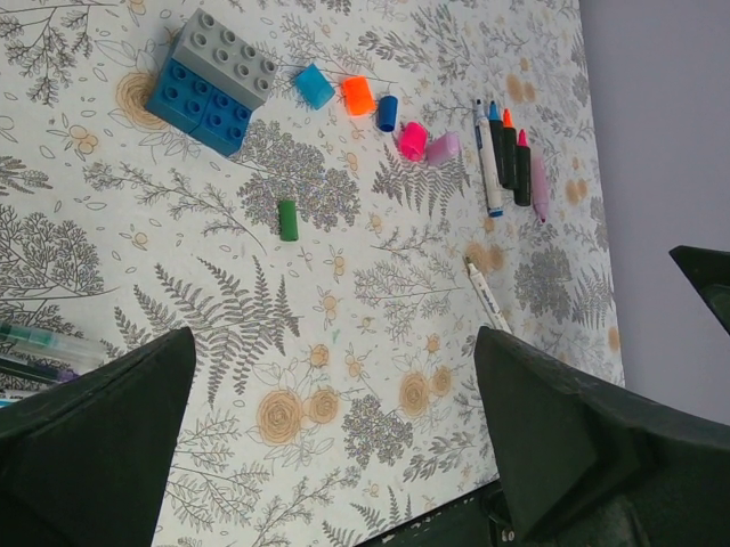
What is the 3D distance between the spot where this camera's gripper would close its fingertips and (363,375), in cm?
27.7

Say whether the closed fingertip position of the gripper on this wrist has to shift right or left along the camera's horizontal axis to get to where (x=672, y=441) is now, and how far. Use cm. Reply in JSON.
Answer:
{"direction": "right", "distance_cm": 4.9}

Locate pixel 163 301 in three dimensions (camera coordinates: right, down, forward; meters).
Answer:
(-0.130, 0.018, 0.310)

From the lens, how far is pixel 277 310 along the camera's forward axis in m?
0.37

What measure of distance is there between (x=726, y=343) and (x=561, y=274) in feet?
0.87

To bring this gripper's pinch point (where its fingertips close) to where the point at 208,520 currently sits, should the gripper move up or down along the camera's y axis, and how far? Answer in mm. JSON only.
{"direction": "down", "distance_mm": 141}

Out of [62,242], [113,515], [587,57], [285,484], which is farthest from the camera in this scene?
[587,57]

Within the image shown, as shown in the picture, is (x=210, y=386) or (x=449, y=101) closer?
(x=210, y=386)

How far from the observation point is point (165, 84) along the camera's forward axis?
307 millimetres

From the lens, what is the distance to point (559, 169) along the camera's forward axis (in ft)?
2.34

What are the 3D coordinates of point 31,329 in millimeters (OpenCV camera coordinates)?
(-179, 30, 252)

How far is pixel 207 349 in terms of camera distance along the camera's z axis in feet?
1.07

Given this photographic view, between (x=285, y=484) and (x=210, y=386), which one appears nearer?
(x=210, y=386)

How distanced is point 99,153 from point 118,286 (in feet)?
0.27

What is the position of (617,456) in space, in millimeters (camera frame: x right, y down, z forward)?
(38, 28, 75)

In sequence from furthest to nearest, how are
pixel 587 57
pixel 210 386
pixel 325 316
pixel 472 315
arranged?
1. pixel 587 57
2. pixel 472 315
3. pixel 325 316
4. pixel 210 386

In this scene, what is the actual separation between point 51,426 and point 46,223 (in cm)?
24.1

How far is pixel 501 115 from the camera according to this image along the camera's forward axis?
0.62 m

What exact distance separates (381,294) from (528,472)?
1.099 ft

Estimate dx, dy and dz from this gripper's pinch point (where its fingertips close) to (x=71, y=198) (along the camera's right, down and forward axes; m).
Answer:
(-0.164, -0.064, 0.131)

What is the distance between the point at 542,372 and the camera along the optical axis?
105 millimetres

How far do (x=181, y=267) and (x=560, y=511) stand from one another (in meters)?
0.28

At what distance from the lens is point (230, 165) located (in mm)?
354

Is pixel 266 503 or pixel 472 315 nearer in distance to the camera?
pixel 266 503

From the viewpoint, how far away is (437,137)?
0.53m

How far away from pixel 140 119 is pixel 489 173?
0.39m

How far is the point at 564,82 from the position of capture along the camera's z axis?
760mm
